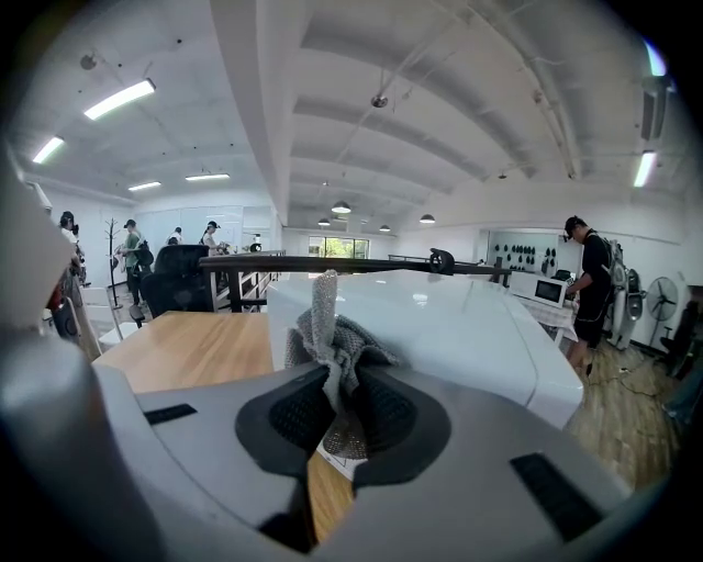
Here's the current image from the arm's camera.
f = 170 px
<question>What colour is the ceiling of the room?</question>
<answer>White</answer>
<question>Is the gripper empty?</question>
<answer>No, it's holding a cloth.</answer>
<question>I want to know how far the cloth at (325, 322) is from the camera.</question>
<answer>0.10 m</answer>
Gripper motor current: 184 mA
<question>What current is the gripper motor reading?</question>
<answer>The gripper motor current reads 184 mA.</answer>
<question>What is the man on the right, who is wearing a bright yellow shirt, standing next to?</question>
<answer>His shirt is black; he's by a microwave.</answer>
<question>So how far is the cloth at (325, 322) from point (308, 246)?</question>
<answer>6.20 m</answer>
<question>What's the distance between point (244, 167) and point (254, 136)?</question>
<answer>3.84 m</answer>
